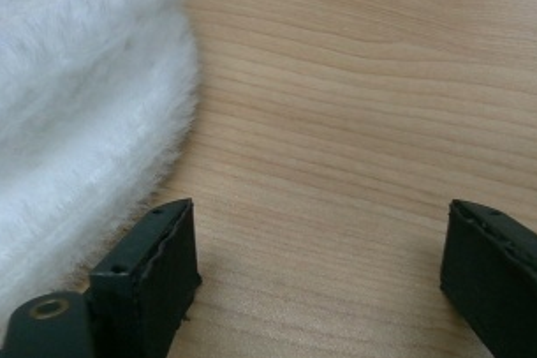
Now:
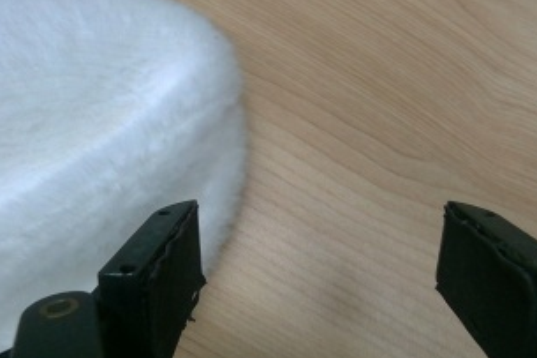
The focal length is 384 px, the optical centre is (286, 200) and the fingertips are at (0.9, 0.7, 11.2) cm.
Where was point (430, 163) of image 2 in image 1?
[399, 43]
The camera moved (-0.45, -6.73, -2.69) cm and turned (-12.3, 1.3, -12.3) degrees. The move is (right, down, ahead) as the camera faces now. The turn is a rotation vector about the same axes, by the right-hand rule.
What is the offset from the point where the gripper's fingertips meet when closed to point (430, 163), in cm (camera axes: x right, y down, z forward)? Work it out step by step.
Same point in image 1: (399, 43)
Lens distortion: small
Without the rotation = (399, 43) rotated by (12.3, -1.3, 12.3) degrees = (445, -30)
Disparity in y = -30 − 163 = -193 px
Pixels from centre = -30 − 200 = -230 px
Depth = (focal length × move down − pixels from centre × move ahead) / disparity = (384 × (-6.73) − (-230) × (-2.69)) / (-193) = (-2584.32 − 618.7) / (-193) = -3203.02 / (-193) = 16.6 cm
Right of the camera = (x − centre x) × depth / focal length = (430 − 286) × 16.6 / 384 = 6.2 cm
Down from the camera = (y − centre y) × depth / focal length = (163 − 200) × 16.6 / 384 = -1.6 cm
From the fingertips = (right, down, depth) − fingertips = (6.2, -1.6, 16.6) − (0.9, 0.7, 11.2) = (5.3, -2.3, 5.4) cm
Would the fingertips close on that exact spot? no
